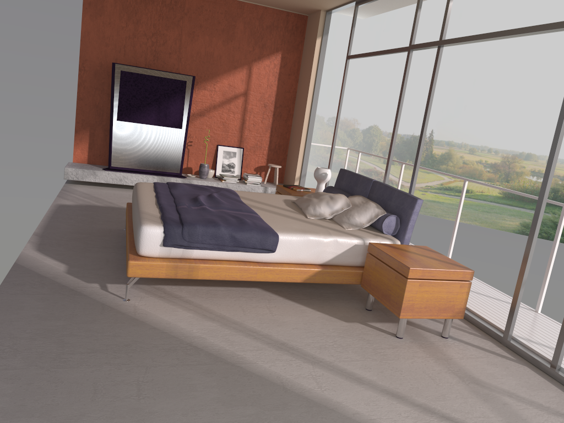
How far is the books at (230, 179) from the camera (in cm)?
809.1
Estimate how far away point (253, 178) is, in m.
8.15
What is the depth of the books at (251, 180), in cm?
817.9
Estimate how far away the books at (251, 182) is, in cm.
819.4
